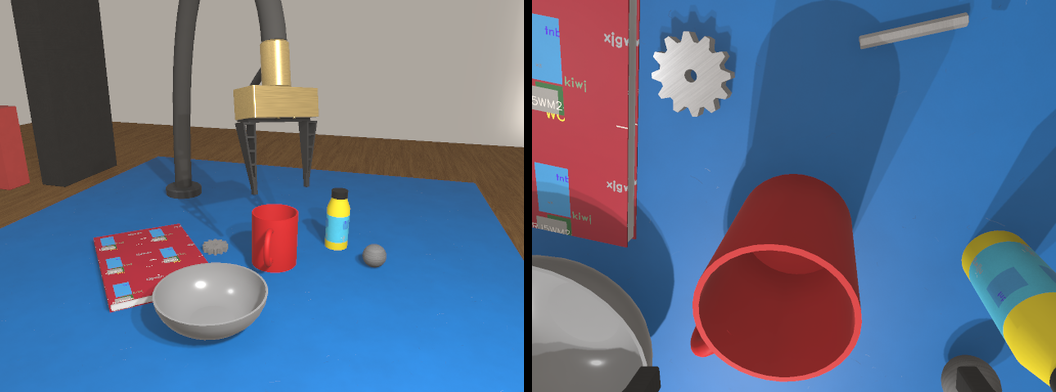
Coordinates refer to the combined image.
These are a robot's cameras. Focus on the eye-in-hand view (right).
nearer to end effector the ball @ 968,361 vs the bowl @ 584,330 = The ball
the bottle @ 1016,297 offset from gripper (L/R) = Right: 4.2 inches
left or right from the gripper to the mug @ 782,291 = Left
TCP to the mug @ 782,291 along tool axis = 4.3 inches
vertical error from the tool axis to the bottle @ 1016,297, wrist view = Up: 0.2 inches
the bottle @ 1016,297 approach depth from the fingertips = 2.3 inches
